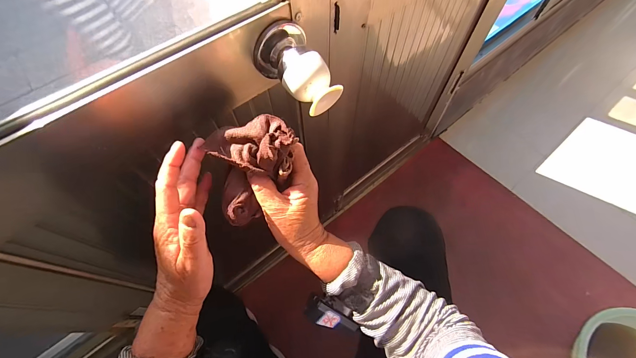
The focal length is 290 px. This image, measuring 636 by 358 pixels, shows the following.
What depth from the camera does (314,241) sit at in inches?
13.36

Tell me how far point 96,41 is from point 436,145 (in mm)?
1125

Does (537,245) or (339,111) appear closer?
(339,111)

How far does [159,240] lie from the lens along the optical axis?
0.879ft

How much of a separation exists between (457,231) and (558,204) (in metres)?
0.677

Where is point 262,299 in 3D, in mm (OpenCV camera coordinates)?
(-180, 395, 938)

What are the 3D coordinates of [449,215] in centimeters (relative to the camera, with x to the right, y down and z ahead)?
(48.0, 13.2, 104.9)

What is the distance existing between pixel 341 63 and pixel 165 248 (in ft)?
1.202

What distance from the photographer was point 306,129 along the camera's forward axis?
0.537 meters

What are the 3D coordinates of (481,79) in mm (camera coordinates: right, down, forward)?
(635, -387, 1114)

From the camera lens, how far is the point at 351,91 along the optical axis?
0.561 meters

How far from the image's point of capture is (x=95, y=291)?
24.47 inches

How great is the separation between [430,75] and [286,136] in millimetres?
639

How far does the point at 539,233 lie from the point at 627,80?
0.994 meters

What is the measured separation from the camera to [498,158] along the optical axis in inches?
60.04

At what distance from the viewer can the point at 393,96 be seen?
2.393 feet

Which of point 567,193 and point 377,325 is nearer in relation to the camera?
point 377,325

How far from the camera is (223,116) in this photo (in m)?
0.394

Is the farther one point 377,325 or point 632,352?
point 632,352

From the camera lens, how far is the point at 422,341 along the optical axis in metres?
0.333

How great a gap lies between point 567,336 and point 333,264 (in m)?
1.037

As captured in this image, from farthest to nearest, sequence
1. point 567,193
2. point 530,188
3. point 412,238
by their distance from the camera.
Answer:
point 530,188, point 567,193, point 412,238

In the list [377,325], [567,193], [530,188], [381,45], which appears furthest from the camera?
[530,188]
